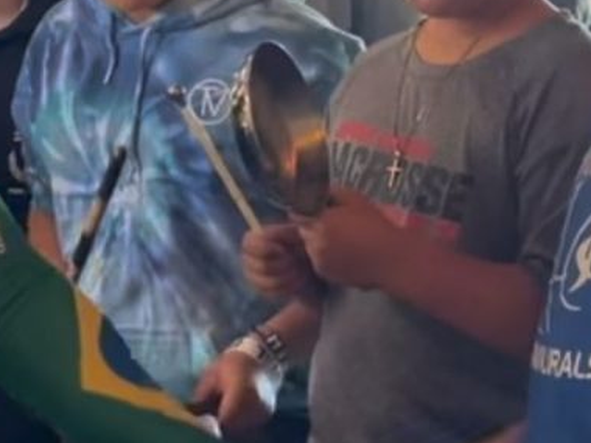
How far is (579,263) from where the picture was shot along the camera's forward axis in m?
1.25

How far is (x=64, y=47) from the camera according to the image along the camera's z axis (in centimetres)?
191

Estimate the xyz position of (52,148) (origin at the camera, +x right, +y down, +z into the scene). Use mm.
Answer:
(-279, -84, 1898)

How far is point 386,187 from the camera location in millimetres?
1525

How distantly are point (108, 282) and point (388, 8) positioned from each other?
0.66 meters

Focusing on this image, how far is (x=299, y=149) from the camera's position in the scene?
57.3 inches

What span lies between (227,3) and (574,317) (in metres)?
0.70

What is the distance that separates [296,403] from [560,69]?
505 millimetres

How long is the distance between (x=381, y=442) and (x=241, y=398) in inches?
6.0

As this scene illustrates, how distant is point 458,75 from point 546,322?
0.30 m

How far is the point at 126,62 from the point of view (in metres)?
1.83

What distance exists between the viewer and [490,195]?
1463 millimetres

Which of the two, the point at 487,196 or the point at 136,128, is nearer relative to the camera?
the point at 487,196

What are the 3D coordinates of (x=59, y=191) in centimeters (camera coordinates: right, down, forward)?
(-27, -3, 189)

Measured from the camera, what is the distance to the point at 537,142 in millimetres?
1429

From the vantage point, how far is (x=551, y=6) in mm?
1559

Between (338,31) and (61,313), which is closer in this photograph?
(61,313)

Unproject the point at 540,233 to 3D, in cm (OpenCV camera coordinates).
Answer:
(20, 1, 141)

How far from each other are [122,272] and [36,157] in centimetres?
21

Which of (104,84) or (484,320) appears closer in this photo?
(484,320)

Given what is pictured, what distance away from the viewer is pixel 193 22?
1.80 m
